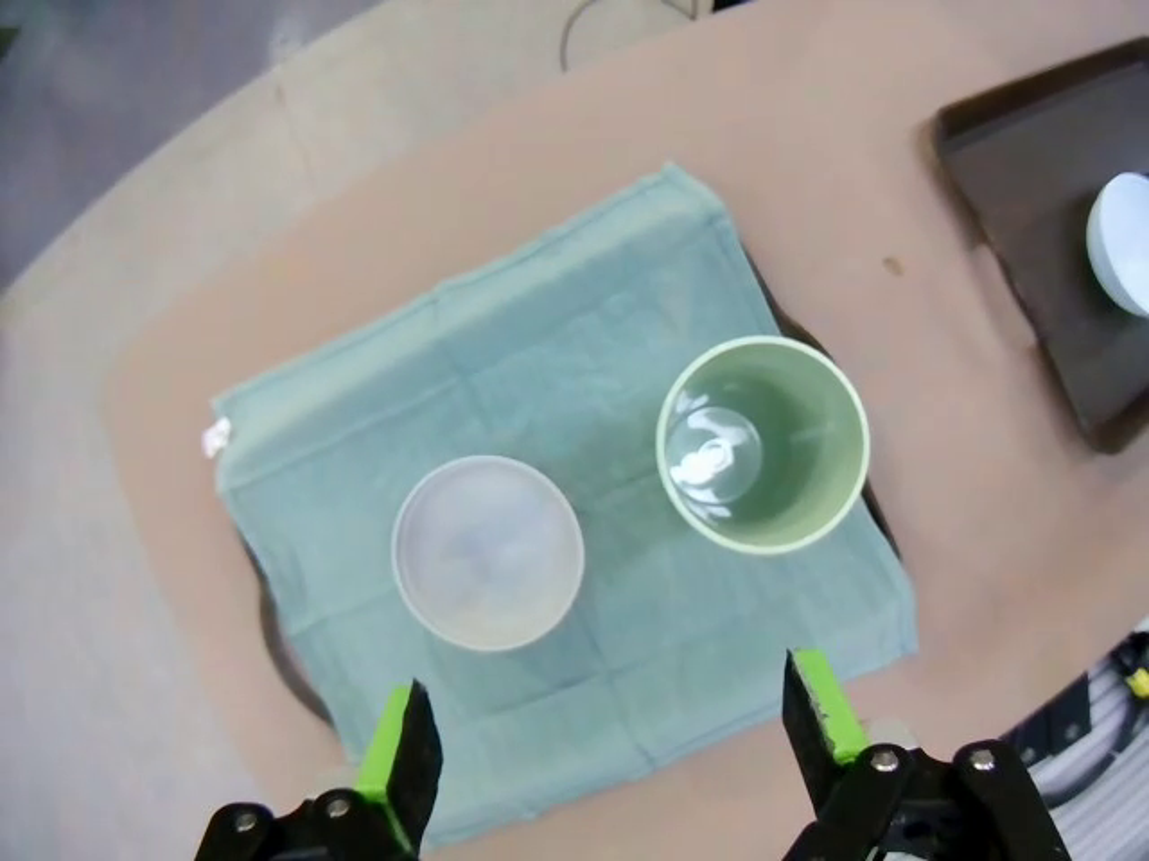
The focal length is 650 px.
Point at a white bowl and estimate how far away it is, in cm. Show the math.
Pixel: (487, 551)
Edges: (488, 456), (488, 652)
Span in pixels = 652 - 456 = 196 px
Real span ~ 11.8 cm
Distance = focal length * real span / span in pixels = 650 * 11.8 / 196 = 39.1 cm
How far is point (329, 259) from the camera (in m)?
0.419
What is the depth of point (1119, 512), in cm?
43.5
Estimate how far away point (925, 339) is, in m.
0.430
